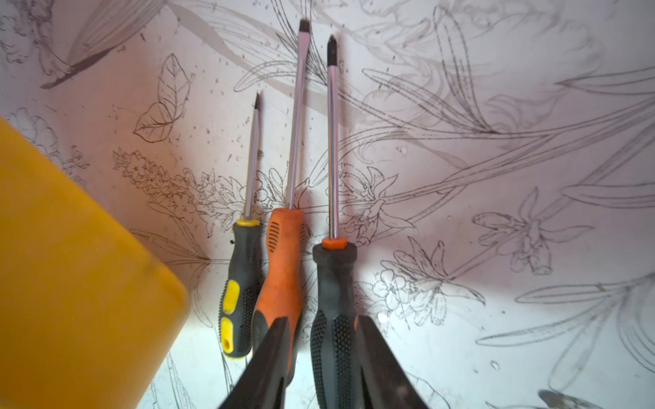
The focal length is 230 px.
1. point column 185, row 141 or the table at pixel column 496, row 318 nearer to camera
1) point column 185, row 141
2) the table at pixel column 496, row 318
2
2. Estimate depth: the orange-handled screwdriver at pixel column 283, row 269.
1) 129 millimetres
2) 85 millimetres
1
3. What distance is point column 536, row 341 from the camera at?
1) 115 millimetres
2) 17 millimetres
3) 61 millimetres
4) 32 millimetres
1
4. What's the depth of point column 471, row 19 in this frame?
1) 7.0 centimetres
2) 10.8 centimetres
2
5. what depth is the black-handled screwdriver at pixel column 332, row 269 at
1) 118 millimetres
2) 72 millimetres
1
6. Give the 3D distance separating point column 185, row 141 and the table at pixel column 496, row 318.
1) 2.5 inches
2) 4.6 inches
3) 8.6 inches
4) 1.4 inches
3
